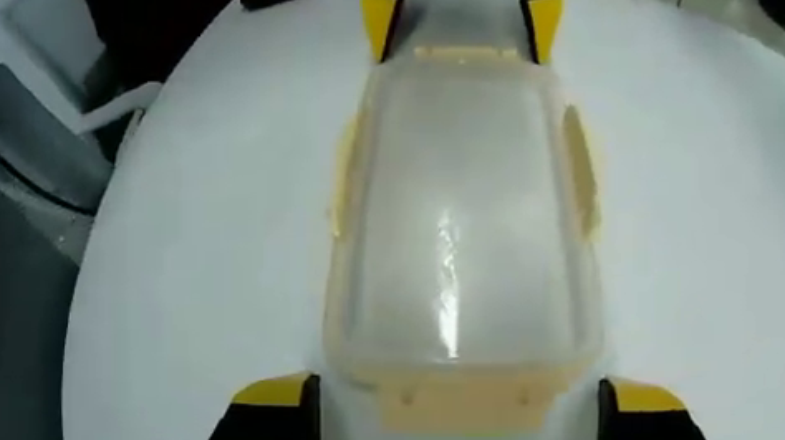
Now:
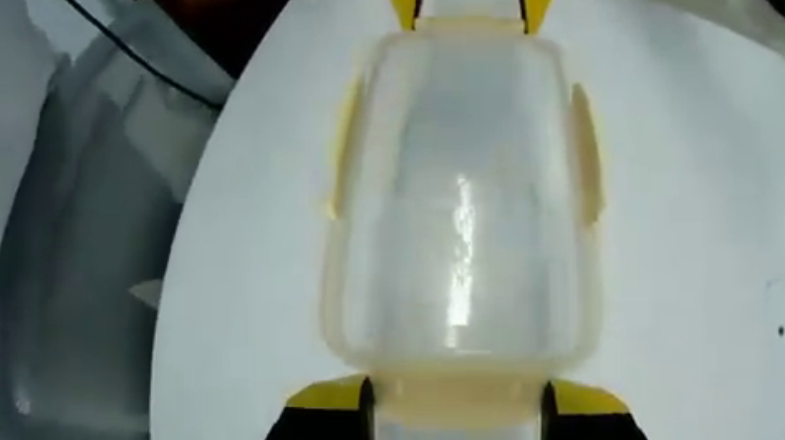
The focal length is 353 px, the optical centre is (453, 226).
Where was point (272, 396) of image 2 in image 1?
out of view
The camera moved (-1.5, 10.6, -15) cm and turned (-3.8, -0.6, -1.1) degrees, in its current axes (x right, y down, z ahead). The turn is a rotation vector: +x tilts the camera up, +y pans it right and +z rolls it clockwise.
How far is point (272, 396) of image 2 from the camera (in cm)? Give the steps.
Match in image 1: out of view, so can't triangulate
Estimated depth ≈ 20.8 cm
